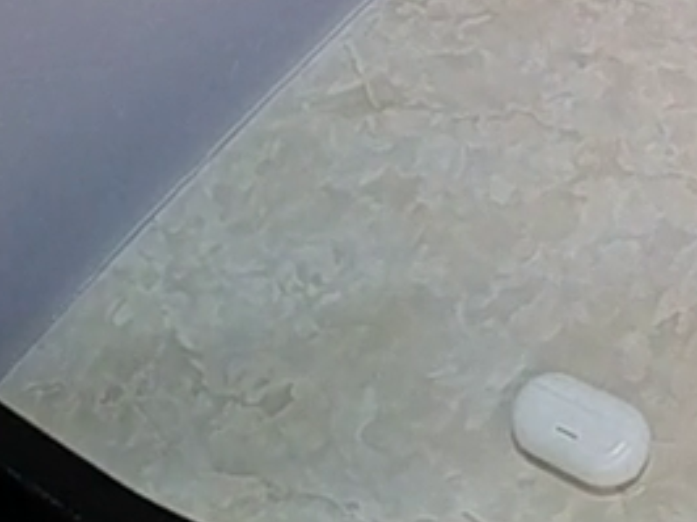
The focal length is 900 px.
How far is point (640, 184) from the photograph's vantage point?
45.3 cm

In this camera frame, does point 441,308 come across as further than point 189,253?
No

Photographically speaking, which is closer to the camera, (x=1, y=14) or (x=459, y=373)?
(x=459, y=373)

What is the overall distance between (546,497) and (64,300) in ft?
1.258

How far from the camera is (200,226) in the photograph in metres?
0.561

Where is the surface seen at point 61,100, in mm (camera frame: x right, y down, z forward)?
(-184, -106, 554)

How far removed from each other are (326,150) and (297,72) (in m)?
0.085

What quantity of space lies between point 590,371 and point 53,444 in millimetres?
341

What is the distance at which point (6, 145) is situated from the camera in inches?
21.33

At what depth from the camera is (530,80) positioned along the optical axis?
520 mm

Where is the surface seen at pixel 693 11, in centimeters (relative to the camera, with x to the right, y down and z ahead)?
(20.8, -15.1, 50.1)

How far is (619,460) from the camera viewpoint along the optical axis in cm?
36.6

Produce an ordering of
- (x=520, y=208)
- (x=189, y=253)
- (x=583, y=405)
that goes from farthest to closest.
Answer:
(x=189, y=253)
(x=520, y=208)
(x=583, y=405)

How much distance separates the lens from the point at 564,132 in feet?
1.608

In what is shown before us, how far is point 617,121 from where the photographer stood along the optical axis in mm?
480

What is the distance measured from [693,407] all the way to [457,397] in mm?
115

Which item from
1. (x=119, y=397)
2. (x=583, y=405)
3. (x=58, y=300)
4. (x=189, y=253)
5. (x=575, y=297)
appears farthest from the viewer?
(x=58, y=300)

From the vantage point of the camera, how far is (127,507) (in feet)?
0.338

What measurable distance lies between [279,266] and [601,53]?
22.9 cm

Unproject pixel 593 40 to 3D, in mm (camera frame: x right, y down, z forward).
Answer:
(148, -133, 517)

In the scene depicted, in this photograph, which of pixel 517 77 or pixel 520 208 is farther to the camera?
pixel 517 77

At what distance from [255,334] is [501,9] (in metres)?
0.262

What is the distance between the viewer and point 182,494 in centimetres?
46.2
